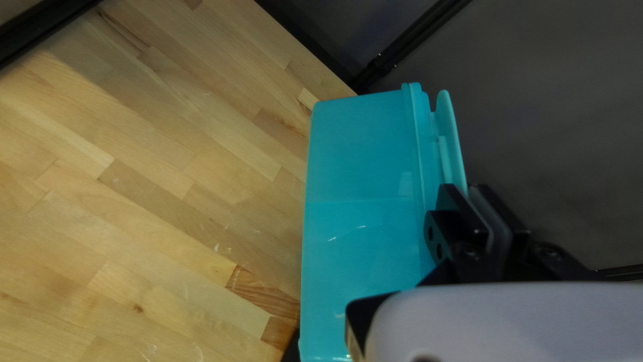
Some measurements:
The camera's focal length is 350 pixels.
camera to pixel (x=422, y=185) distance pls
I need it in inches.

6.6 in

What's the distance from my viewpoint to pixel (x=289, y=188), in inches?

18.0 in

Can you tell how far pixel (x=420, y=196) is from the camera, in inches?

6.6 in

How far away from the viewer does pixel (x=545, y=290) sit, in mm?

80 mm

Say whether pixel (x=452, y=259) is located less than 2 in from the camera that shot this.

no

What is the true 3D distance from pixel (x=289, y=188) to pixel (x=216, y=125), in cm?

11.9 cm

